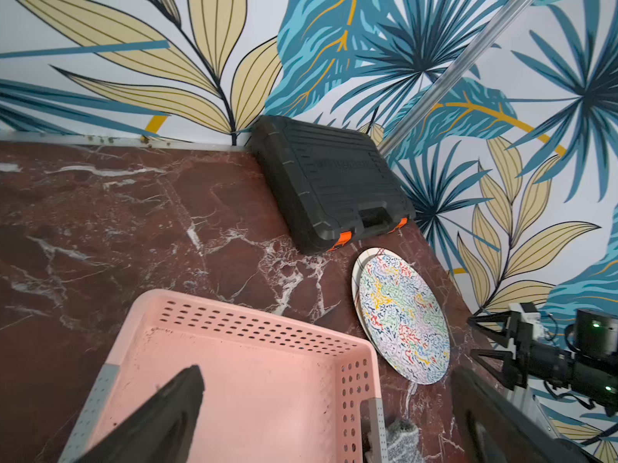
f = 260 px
The spot at <342, 410> is it farther from camera than the spot at <433, 438>?
A: Yes
B: No
B

In this picture, how far from the camera is the spot at <144, 86>?
A: 7.2 inches
B: 32.5 inches
C: 15.3 inches
D: 69.1 inches
C

Work out how far the spot at <254, 321> is from the camera's viewpoint.
A: 23.3 inches
B: 12.2 inches
C: 6.4 inches
D: 44.3 inches
B

Give me the depth of the spot at <416, 342>.
A: 20.5 inches
B: 12.3 inches
A

What's the camera depth reading for the spot at <28, 34>?
A: 22.9 inches
B: 16.3 inches
C: 11.6 inches
C

